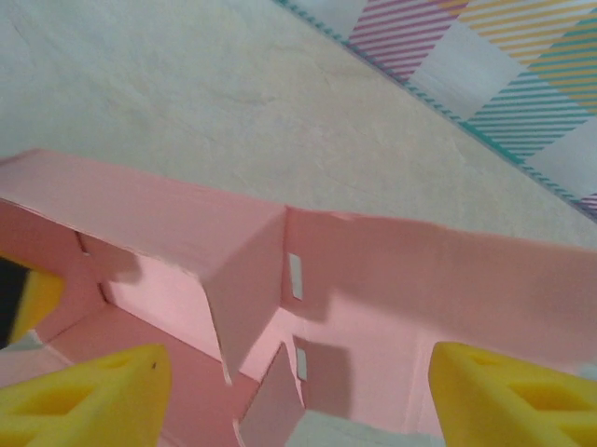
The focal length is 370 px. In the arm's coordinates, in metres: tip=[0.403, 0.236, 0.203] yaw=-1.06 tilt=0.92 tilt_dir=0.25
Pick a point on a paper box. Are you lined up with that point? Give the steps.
Paper box: pixel (284, 309)
Spot straight below the gripper: (262, 370)
Gap right in the image ≈ 0.007 m
Gap up in the image ≈ 0.020 m
Image right, in the arm's axes = (cos(yaw), sin(yaw)) = (cos(-1.06), sin(-1.06)) = (0.489, -0.872)
Image up, in the arm's axes = (-sin(yaw), cos(yaw)) = (0.872, 0.489)
Move = gap right × image right + gap up × image up = 0.007 × (0.489, -0.872) + 0.020 × (0.872, 0.489) = (0.021, 0.004) m
Goal = tip + move = (0.403, 0.236) + (0.021, 0.004) = (0.424, 0.240) m
Distance to move = √(0.021² + 0.004²) = 0.021 m
Lined up (within 0.02 m)? 0.021 ≥ 0.02, so no
